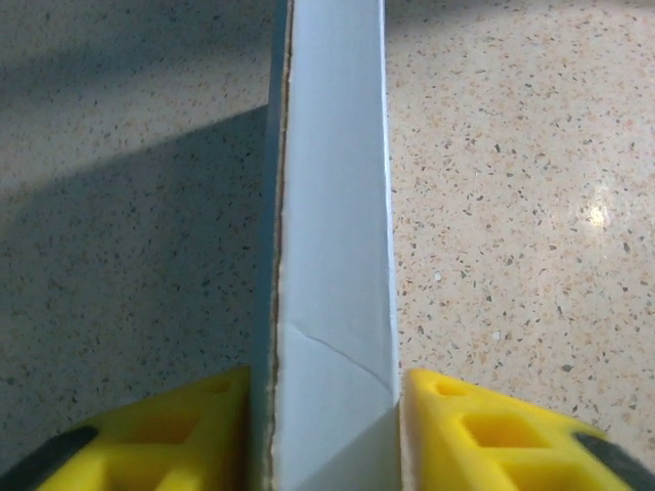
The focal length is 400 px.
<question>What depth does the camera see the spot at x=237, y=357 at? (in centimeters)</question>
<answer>Close to 21.0 centimeters.</answer>
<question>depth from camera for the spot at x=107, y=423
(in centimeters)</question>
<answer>6.5 centimeters or so.</answer>
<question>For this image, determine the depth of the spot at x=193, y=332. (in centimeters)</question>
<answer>It's about 21.5 centimeters away.</answer>
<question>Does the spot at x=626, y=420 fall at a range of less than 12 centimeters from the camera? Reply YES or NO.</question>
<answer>NO.</answer>
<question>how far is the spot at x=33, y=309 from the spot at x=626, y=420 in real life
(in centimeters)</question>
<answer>Somewhere around 31.7 centimeters.</answer>
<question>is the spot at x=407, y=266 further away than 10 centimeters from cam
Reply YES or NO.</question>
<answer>YES.</answer>
